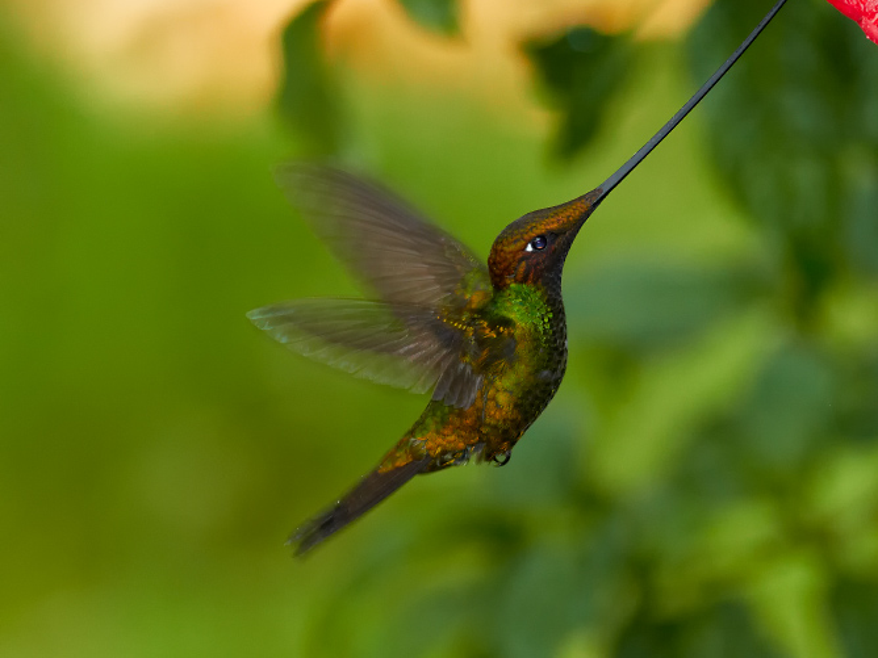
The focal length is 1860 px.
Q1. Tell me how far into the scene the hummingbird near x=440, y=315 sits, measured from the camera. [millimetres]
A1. Approximately 589 millimetres.

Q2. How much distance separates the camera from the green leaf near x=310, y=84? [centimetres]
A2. Approximately 66.8 centimetres.

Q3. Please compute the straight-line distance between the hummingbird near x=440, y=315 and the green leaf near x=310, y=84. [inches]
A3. Approximately 4.9 inches.

